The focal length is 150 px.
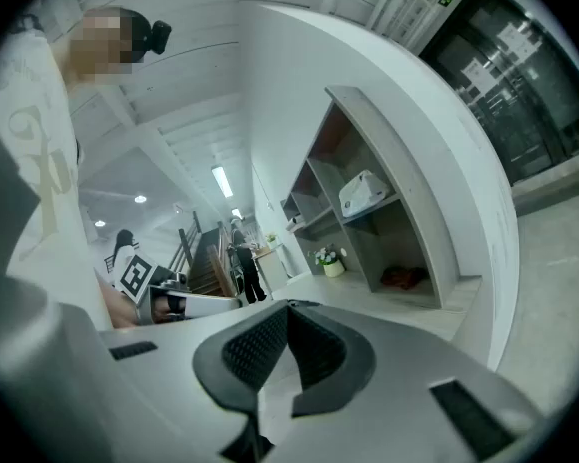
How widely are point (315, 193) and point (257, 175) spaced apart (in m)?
1.669

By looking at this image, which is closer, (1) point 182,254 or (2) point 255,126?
(2) point 255,126

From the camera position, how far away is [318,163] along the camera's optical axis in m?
0.534

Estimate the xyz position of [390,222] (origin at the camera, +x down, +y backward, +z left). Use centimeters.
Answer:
(-2.7, -46.1, -34.5)

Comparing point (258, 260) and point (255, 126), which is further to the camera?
point (258, 260)

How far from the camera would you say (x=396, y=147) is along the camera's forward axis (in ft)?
0.947

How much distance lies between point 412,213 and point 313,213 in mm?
591

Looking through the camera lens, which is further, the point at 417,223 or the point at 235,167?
the point at 235,167

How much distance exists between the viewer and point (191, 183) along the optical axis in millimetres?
2380

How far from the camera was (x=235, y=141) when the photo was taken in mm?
2044

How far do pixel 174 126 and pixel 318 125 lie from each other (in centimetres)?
190.0

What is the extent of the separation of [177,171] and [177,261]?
249.0 cm

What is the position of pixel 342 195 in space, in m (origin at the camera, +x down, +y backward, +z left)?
(-0.110, -0.443, -0.164)

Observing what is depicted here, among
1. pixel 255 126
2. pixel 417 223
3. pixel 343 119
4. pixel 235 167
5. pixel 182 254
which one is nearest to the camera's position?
pixel 417 223

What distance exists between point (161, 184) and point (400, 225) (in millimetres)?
3577

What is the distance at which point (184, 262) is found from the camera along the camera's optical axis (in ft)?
11.730

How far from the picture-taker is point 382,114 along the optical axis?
311 millimetres

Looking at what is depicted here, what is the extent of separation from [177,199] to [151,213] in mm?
764

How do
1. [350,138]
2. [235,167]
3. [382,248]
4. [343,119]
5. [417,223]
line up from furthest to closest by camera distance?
[235,167] → [382,248] → [350,138] → [343,119] → [417,223]

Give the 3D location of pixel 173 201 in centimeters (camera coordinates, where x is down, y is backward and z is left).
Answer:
(-68.7, -301.6, 276.7)

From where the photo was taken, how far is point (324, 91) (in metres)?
0.435

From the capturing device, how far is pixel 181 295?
0.562 ft

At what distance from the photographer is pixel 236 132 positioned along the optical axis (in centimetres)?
189.1
